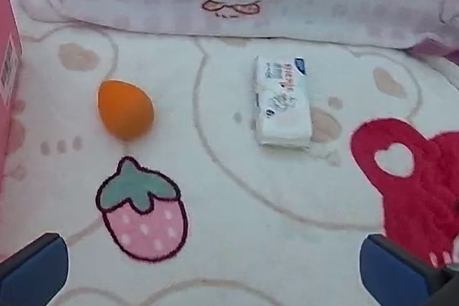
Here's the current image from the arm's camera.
**Based on the image, is the small white tissue pack less than 0.02 meters across?**
No

**I need to know whether the orange egg-shaped sponge is narrow enough for fingers that open to 0.07 meters. Is it?**
Yes

**Left or right: in which direction does the orange egg-shaped sponge need to move to be horizontally centred, with the camera kept still?**
Right

**Could you work out how the orange egg-shaped sponge near (125, 109) must move to reach the small white tissue pack near (283, 102), in terms of the camera's left/right, up/down and forward/back? Roughly is fine.**
Right 0.12 meters, then up 0.01 meters, then forward 0.04 meters

